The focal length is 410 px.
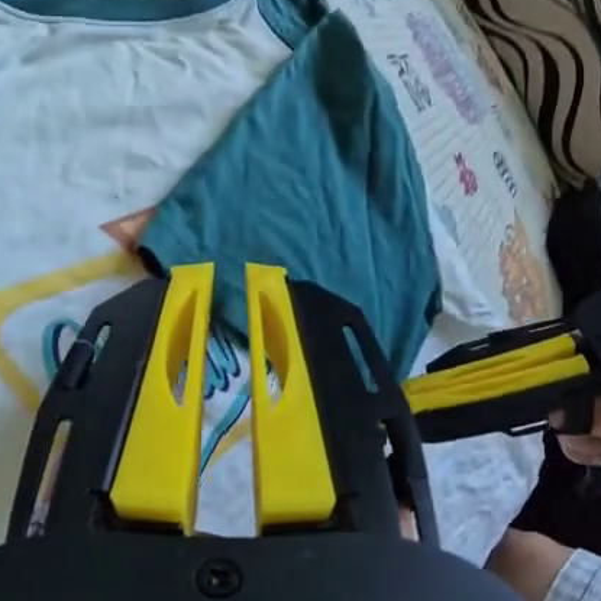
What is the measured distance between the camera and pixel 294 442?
74 mm

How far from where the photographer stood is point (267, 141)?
0.649ft

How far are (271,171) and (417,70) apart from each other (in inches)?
10.65

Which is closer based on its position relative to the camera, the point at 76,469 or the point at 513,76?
the point at 76,469

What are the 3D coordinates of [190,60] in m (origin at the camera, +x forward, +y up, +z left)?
(0.176, 0.120, 0.052)

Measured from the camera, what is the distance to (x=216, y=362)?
171mm

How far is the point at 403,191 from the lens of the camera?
0.260 metres

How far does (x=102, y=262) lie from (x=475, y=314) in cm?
25.5

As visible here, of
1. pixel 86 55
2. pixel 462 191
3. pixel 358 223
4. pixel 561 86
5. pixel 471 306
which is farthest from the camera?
pixel 561 86

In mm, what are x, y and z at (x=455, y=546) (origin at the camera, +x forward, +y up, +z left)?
(284, -193, -127)

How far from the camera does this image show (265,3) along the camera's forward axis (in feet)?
0.691

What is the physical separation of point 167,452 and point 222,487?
0.107 metres

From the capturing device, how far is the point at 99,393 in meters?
0.075

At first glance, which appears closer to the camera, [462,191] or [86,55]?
[86,55]

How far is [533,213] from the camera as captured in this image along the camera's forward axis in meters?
0.550

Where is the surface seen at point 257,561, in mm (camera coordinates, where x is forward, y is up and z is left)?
(51, -37, 5)

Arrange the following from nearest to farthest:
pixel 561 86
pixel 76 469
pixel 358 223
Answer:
pixel 76 469 → pixel 358 223 → pixel 561 86

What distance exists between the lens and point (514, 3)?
0.612 m

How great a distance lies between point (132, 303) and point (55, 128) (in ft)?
0.306

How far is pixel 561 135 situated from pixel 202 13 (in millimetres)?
798

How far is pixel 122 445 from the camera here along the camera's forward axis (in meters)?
0.068

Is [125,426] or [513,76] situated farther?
[513,76]

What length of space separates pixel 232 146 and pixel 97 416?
14.7 centimetres
